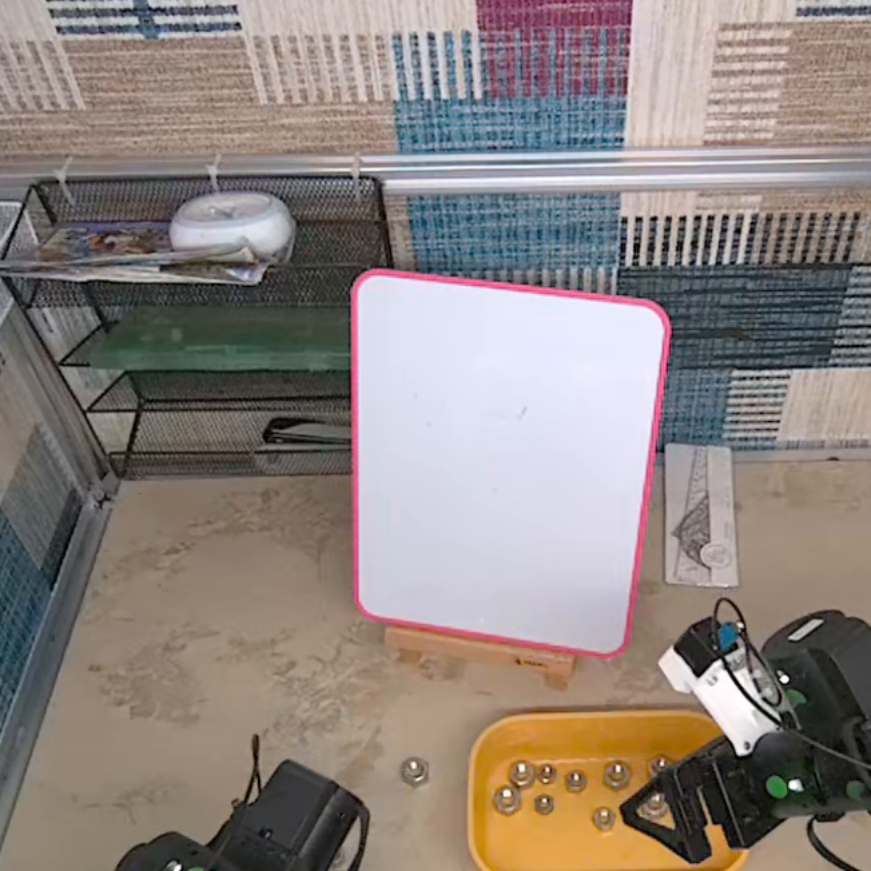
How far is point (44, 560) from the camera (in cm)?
116.1
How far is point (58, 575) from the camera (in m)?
1.187
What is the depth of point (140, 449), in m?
1.134
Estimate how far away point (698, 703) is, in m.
0.698
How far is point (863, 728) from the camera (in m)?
0.585
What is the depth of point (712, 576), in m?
1.112
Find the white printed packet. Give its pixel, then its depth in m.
(700, 474), 1.204 m
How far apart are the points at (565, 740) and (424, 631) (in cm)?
17.7
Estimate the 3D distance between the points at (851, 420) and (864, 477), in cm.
7.5
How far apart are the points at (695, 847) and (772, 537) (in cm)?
55.2
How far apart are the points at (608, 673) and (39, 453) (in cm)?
69.3
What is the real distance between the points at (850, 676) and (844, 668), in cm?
0.6
